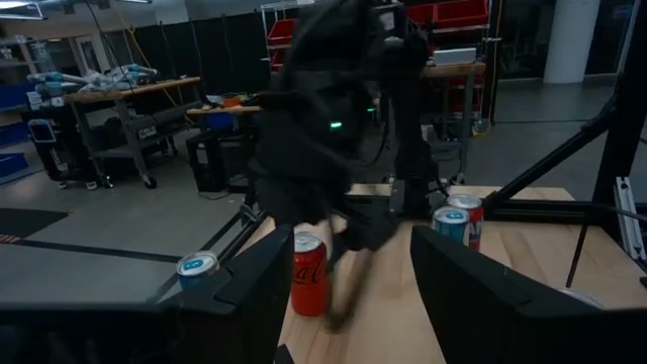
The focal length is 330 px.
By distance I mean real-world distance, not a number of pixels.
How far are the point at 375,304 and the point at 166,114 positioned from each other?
3730 mm

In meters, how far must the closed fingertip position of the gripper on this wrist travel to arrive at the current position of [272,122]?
0.160

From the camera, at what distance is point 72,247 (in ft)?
7.912

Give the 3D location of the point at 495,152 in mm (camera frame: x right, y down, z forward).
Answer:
(1632, -316, 3121)

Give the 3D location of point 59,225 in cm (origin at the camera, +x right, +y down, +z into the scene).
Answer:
(-224.8, 34.5, 273.2)

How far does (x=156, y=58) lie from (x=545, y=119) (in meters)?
4.776

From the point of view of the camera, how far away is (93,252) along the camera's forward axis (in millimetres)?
2332

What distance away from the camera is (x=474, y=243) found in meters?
0.541

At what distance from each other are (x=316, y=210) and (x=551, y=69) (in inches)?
224.88

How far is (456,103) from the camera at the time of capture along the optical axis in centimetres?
320.4

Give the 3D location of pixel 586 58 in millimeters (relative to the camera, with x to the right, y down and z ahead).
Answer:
(3580, -1740, 4435)

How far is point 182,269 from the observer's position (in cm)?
42.5

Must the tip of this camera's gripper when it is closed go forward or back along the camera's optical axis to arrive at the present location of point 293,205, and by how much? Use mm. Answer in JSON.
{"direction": "forward", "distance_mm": 176}

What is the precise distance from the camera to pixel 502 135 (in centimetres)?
354.3

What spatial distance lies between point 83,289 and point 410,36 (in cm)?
233.3

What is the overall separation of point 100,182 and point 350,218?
4004 millimetres

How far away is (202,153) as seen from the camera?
307.7 cm

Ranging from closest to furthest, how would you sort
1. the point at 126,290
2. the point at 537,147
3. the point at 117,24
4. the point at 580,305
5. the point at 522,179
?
the point at 580,305 < the point at 522,179 < the point at 126,290 < the point at 537,147 < the point at 117,24

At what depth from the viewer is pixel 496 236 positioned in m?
0.654

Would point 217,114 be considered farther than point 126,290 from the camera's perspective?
Yes

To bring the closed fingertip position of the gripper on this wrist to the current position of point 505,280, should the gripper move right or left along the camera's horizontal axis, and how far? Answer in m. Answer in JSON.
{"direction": "right", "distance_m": 0.028}

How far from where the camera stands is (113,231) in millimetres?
2586

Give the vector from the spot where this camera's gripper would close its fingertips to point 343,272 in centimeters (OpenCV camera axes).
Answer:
(2.2, 14.1, 49.0)

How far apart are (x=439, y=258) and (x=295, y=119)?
0.176 metres

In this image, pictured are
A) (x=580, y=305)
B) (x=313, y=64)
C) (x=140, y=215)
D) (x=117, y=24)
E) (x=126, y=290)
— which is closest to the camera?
(x=580, y=305)

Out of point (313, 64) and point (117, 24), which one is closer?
point (313, 64)

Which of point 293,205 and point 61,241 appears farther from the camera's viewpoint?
point 61,241
